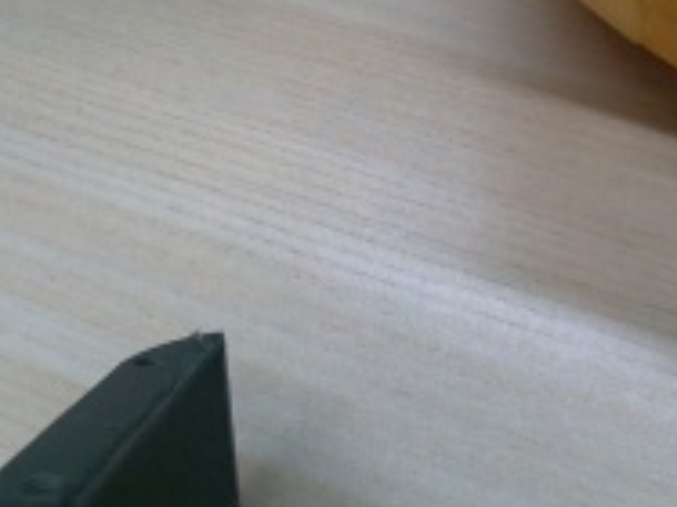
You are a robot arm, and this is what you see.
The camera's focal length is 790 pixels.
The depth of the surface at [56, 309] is 129 millimetres.
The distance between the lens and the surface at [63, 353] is 124 millimetres.
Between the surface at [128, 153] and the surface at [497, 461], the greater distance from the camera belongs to the surface at [128, 153].
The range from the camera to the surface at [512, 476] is 102 millimetres.
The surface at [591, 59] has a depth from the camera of 142 millimetres.
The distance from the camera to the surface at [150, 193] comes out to 139 millimetres.
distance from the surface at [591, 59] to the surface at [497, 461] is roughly 78 millimetres
